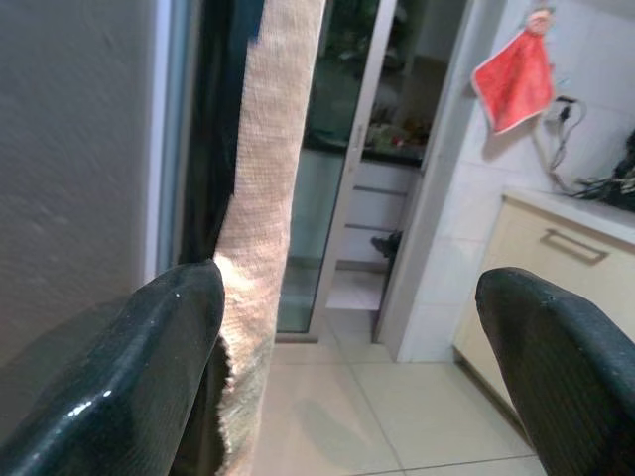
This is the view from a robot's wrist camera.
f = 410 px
Estimate the distance from the camera to point (526,301). 8.2 cm
Given point (372,84) and point (165,268), return the one farther from the camera. Point (372,84)
Not the pixel distance, the real one: how far is point (372,84) from point (214,316)? 112.1 cm
In this picture, how far from the camera is point (494,345)? 9.4 cm
